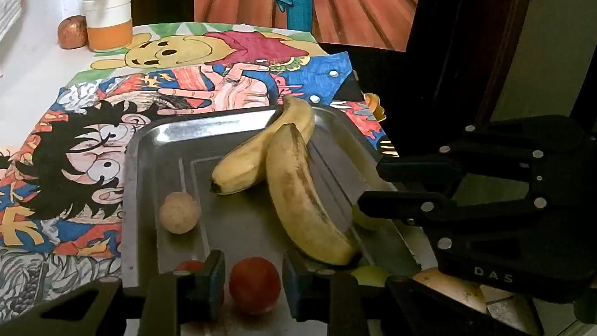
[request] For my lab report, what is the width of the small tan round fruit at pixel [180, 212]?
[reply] 2.5 centimeters
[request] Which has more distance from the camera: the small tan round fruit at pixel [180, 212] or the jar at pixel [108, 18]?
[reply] The jar
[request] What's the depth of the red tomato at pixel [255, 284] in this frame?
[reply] 16.6 centimeters
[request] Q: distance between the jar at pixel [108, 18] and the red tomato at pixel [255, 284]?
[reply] 47.4 centimeters
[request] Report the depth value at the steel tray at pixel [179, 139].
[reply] 29.8 centimeters
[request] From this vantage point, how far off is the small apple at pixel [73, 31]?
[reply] 47.7 centimeters
